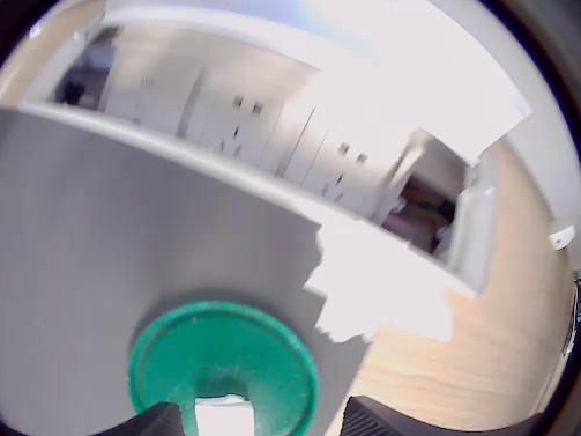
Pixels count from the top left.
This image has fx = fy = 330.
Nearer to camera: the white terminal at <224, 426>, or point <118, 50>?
the white terminal at <224, 426>
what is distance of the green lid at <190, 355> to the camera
11.8 cm
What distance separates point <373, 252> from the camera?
14.2 cm
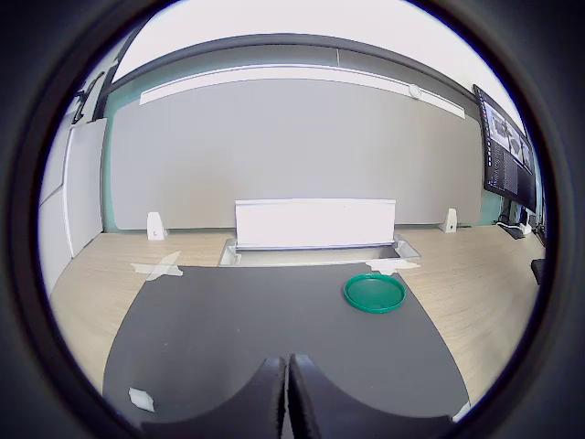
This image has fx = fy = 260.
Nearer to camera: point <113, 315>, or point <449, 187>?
point <113, 315>
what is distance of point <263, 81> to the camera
39.7 cm
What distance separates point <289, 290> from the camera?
33.5 cm
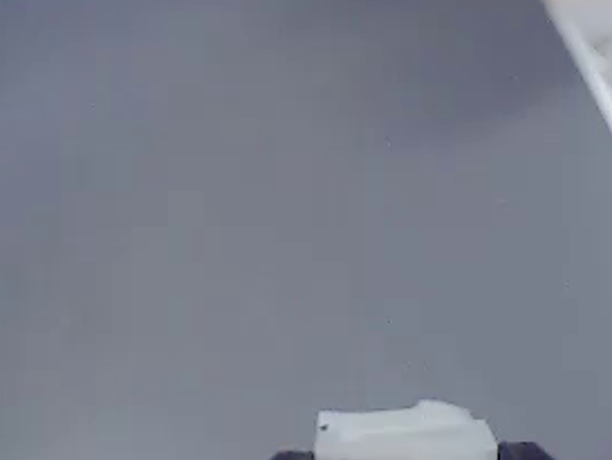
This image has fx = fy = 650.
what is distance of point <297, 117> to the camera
21.0 cm
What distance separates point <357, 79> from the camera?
21.2 cm
